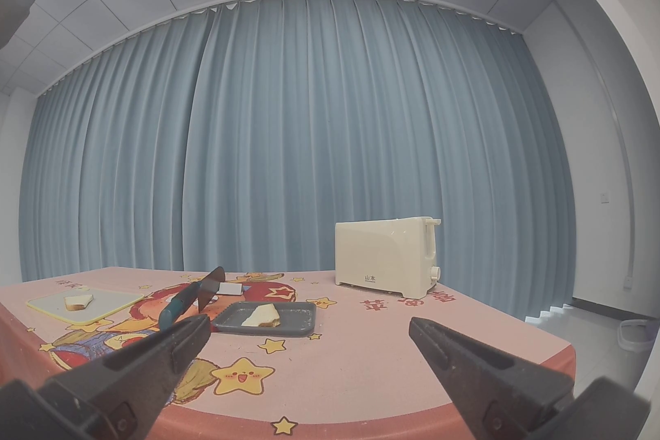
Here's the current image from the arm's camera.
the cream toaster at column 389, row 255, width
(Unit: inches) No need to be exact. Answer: 6
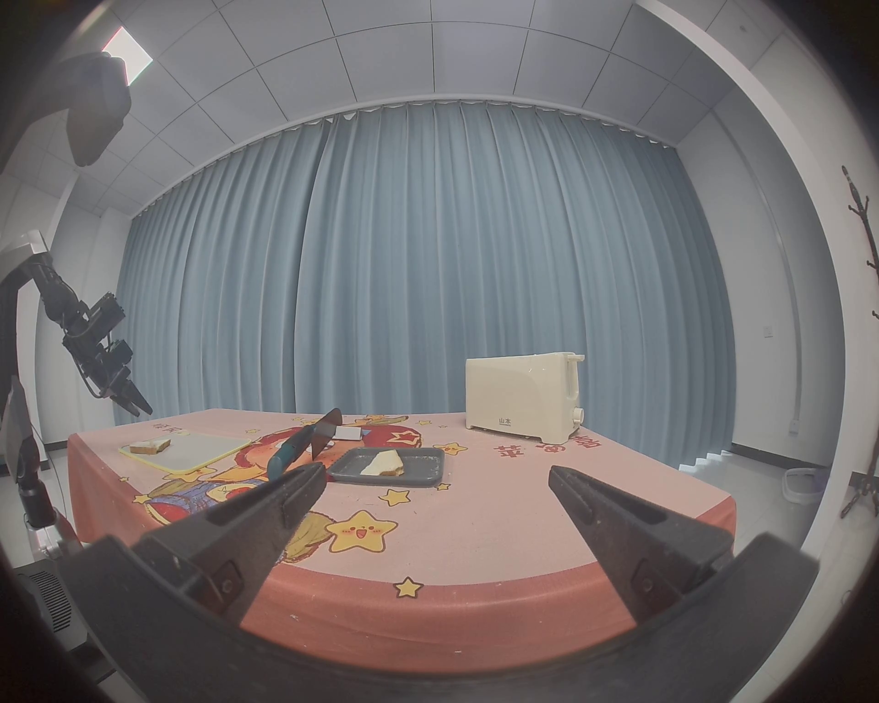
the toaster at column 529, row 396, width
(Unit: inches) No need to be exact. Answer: 6
